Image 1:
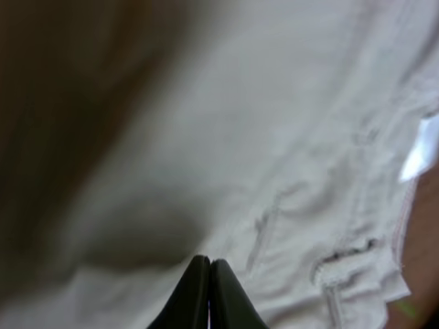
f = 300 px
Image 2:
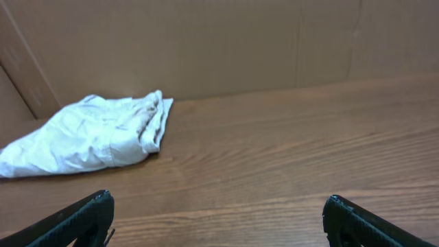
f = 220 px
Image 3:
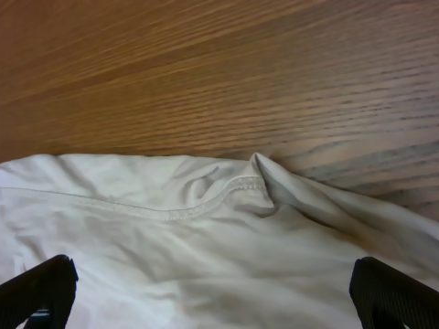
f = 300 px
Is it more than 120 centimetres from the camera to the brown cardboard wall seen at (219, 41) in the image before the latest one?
no
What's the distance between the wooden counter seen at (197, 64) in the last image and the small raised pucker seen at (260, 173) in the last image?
about 10.9 centimetres
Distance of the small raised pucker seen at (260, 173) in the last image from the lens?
about 20.5 centimetres
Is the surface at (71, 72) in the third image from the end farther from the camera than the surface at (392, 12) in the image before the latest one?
no
